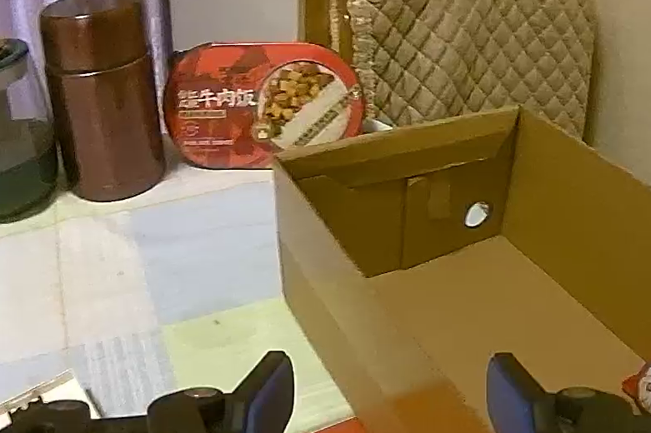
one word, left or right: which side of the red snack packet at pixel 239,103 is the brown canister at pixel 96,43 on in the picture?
left
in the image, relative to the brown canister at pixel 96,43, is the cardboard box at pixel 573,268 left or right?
right
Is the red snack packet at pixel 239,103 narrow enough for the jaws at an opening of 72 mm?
No
